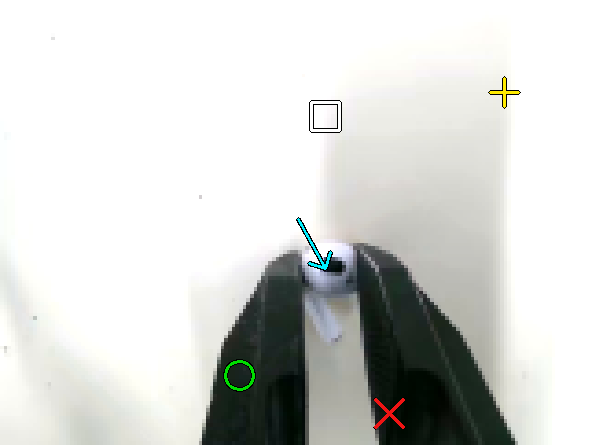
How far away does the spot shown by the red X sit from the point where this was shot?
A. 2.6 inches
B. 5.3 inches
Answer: A.
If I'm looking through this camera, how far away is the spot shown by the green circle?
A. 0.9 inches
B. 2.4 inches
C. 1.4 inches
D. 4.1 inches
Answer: B.
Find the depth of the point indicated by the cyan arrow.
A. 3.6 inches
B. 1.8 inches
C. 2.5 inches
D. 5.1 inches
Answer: A.
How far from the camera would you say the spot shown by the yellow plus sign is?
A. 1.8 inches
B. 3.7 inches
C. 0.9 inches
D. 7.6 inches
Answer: B.
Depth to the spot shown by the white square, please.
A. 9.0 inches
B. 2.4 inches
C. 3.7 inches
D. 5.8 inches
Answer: C.
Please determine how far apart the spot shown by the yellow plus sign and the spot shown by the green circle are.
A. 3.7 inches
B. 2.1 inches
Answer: A.
